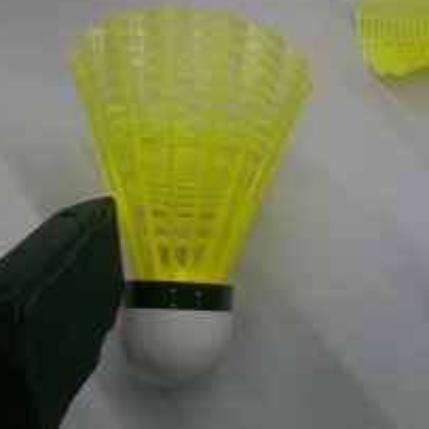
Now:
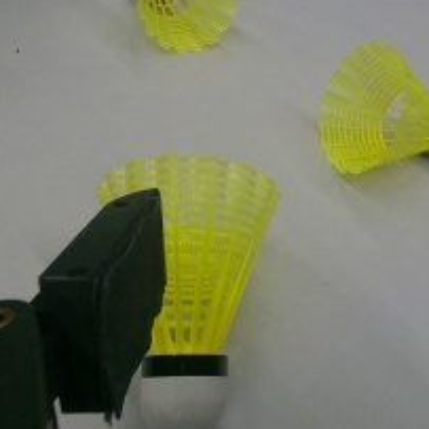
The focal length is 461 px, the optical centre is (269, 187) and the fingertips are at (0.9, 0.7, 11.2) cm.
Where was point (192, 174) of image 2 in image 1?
[196, 36]
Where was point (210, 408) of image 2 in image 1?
[207, 352]
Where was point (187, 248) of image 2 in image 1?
[185, 142]
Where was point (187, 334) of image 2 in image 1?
[182, 256]
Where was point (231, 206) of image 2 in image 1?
[248, 87]
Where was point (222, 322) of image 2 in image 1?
[228, 244]
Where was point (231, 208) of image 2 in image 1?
[248, 90]
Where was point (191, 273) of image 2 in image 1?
[190, 177]
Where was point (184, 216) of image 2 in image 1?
[183, 97]
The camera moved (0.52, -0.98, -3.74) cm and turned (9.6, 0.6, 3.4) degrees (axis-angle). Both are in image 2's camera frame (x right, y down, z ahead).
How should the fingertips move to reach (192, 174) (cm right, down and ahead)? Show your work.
Same point in image 1: (196, 36)
Lens distortion: small
Corrected for the turn = (196, 36) rotated by (-9.6, -0.6, -3.4) degrees = (188, 122)
Shift in y = 122 - 174 = -52 px
Pixels from centre = 122 - 187 = -65 px
Depth = (focal length · move down - pixels from centre · move ahead) / shift = (461 · (-0.98) - (-65) · (-3.74)) / (-52) = (-451.78 - 243.1) / (-52) = -694.88 / (-52) = 13.4 cm
Right of the camera = (x - centre x) · depth / focal length = (192 - 269) · 13.4 / 461 = -2.2 cm
Down from the camera = (y - centre y) · depth / focal length = (174 - 187) · 13.4 / 461 = -0.4 cm
Offset = (right, down, depth) - fingertips = (-2.2, -0.4, 13.4) - (0.9, 0.7, 11.2) = (-3.1, -1.1, 2.2) cm
Is that point where the fingertips would close? no
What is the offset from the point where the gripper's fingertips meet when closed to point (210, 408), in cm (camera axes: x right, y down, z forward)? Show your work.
Same point in image 1: (207, 352)
Lens distortion: small
Corrected for the turn = (207, 352) rotated by (-9.6, -0.6, -3.4) degrees = (210, 450)
Shift in y = 450 - 408 = 42 px
Pixels from centre = 450 - 187 = 263 px
Depth = (focal length · move down - pixels from centre · move ahead) / shift = (461 · (-0.98) - 263 · (-3.74)) / 42 = (-451.78 - (-983.62)) / 42 = 531.84 / 42 = 12.7 cm
Right of the camera = (x - centre x) · depth / focal length = (210 - 269) · 12.7 / 461 = -1.6 cm
Down from the camera = (y - centre y) · depth / focal length = (408 - 187) · 12.7 / 461 = 6.1 cm
Offset = (right, down, depth) - fingertips = (-1.6, 6.1, 12.7) - (0.9, 0.7, 11.2) = (-2.5, 5.4, 1.5) cm
Is that point where the fingertips would close? no
